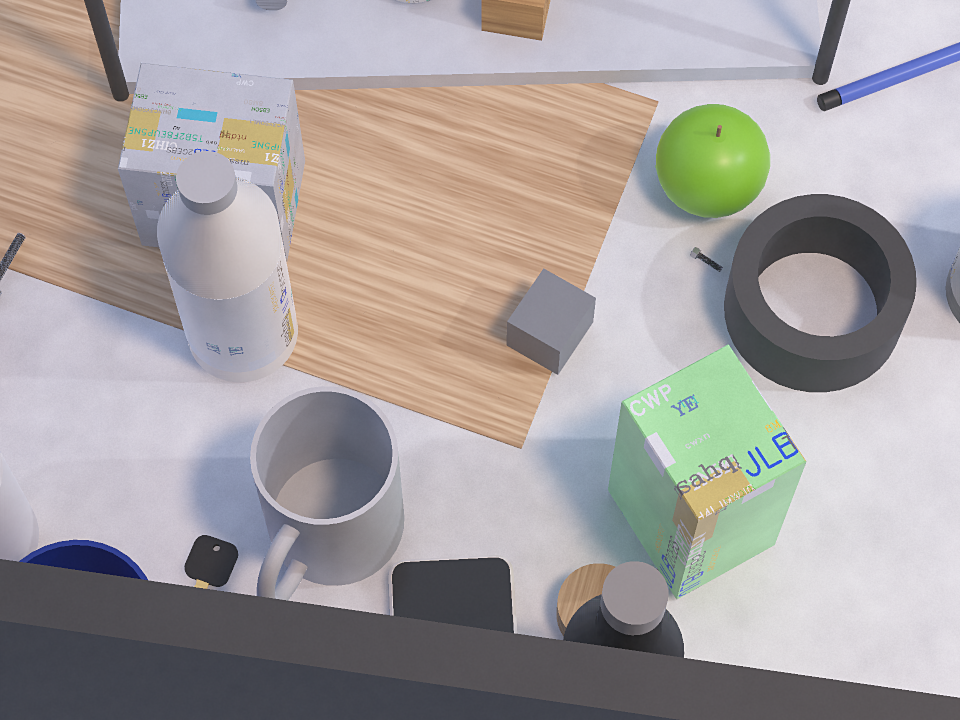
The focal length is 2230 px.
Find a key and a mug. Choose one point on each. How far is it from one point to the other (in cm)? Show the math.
Key: at (210, 561), depth: about 125.6 cm
Mug: at (326, 478), depth: about 127.5 cm
Gap in the image plane: about 7.9 cm
Depth gap = 127.5 - 125.6 = 1.9 cm
Total distance = sqrt(gap in the image plane^2 + depth gap^2) = sqrt(7.9^2 + 1.9^2) = 8.1 cm
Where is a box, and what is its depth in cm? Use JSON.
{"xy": [214, 123], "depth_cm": 125.6}
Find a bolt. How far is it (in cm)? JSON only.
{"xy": [705, 259], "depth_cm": 132.9}
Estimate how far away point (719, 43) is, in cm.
137.4
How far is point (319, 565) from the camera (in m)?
1.222
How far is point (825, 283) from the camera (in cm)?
132.8
